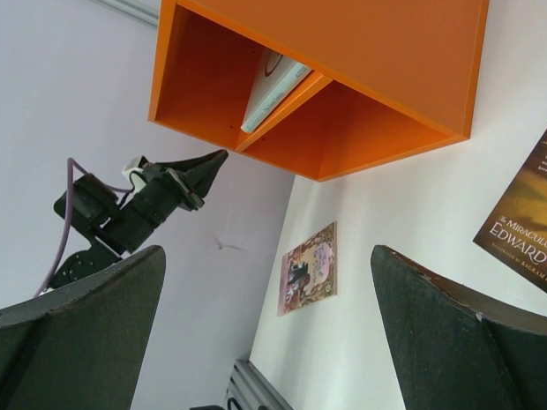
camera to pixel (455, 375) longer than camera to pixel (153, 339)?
No.
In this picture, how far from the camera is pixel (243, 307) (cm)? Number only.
85.4
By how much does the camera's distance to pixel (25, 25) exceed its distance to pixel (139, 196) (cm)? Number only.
23.2
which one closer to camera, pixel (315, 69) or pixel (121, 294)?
pixel (121, 294)
